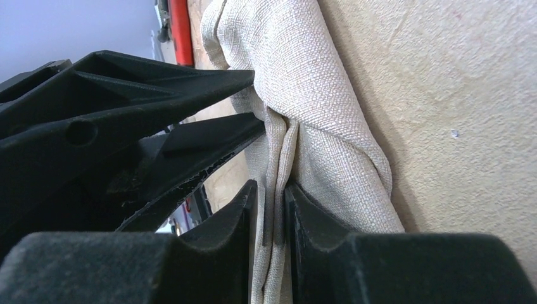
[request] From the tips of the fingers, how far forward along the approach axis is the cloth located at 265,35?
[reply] 3.5 centimeters from the fingertips.
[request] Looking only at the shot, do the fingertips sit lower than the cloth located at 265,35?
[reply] Yes.
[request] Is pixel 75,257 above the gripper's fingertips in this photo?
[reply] No.
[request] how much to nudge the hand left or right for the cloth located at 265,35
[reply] 0.2 centimeters left.
